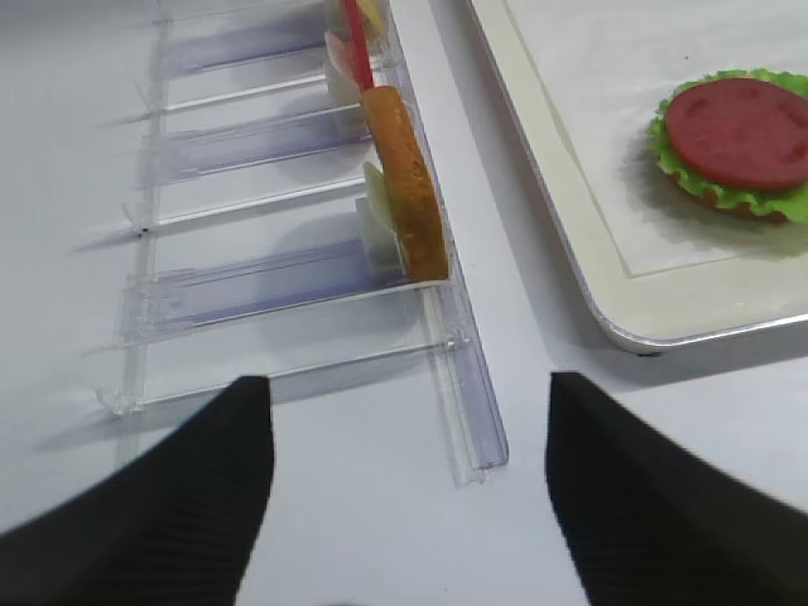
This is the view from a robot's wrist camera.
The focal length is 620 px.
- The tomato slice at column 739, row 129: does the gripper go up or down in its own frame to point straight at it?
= up
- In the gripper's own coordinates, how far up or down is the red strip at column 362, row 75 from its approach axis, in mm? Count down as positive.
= -47
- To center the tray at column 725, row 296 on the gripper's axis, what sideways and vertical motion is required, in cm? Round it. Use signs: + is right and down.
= +16, +5
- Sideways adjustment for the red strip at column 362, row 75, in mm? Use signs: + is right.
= -23
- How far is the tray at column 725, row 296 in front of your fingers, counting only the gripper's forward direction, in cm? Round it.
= 18
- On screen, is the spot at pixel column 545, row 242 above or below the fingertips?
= Above
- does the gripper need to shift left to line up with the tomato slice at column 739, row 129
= No
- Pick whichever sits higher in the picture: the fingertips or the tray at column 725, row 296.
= The tray at column 725, row 296
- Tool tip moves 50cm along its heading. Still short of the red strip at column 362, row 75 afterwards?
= No
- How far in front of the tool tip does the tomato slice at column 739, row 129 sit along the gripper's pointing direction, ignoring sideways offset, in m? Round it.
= 0.23
